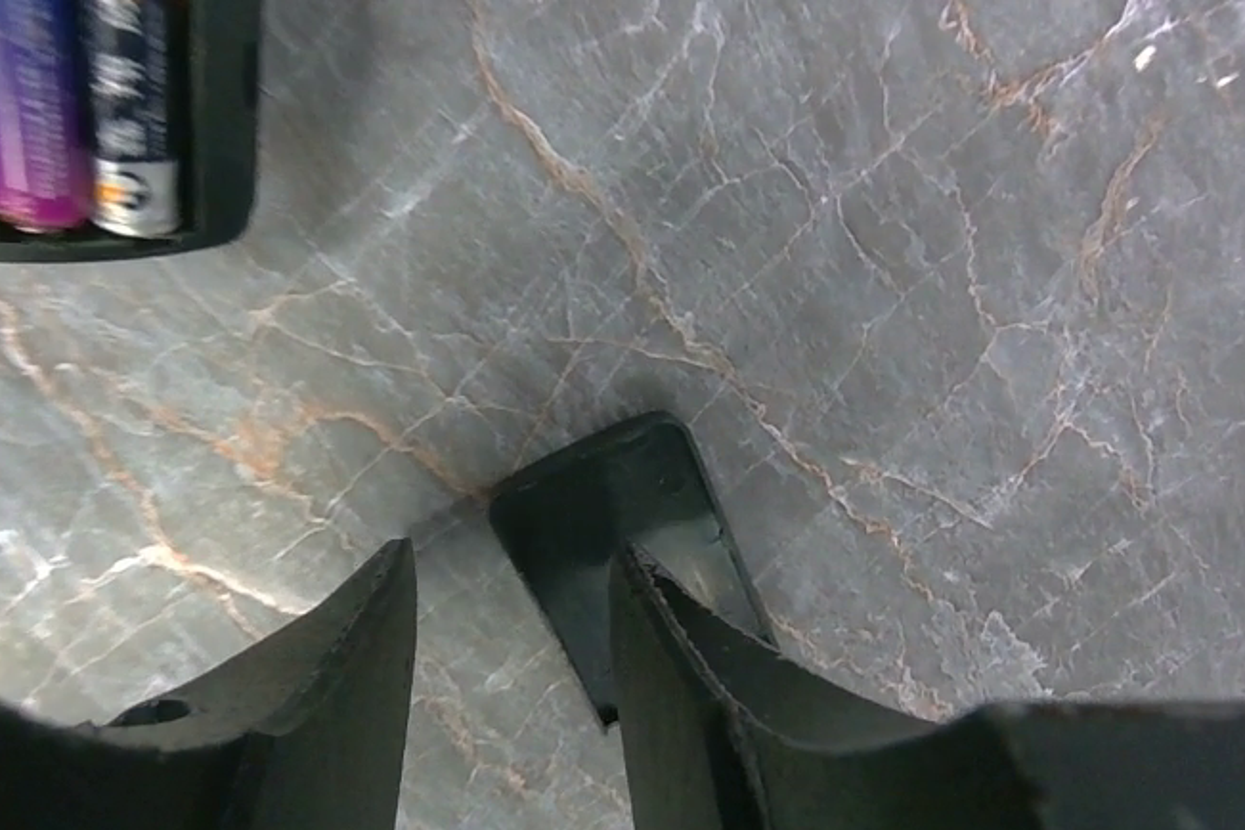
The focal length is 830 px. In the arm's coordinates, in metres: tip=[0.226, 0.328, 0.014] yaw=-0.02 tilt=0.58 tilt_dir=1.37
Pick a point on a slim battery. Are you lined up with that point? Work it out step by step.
Slim battery: pixel (33, 161)
Spot straight below the gripper: (511, 546)
Error right in the image ≈ -0.053 m
Error up in the image ≈ 0.066 m
Image right, in the arm's axes = (cos(yaw), sin(yaw)) = (cos(-0.02), sin(-0.02)) = (1.000, -0.020)
Image up, in the arm's axes = (-sin(yaw), cos(yaw)) = (0.020, 1.000)
Move = error right × image right + error up × image up = -0.053 × (1.000, -0.020) + 0.066 × (0.020, 1.000) = (-0.052, 0.067) m
Goal = tip + move = (0.226, 0.328) + (-0.052, 0.067) = (0.174, 0.395) m
Distance to move = √((-0.052)² + 0.067²) = 0.085 m
Lined up (within 0.02 m)? 0.085 ≥ 0.02, so no
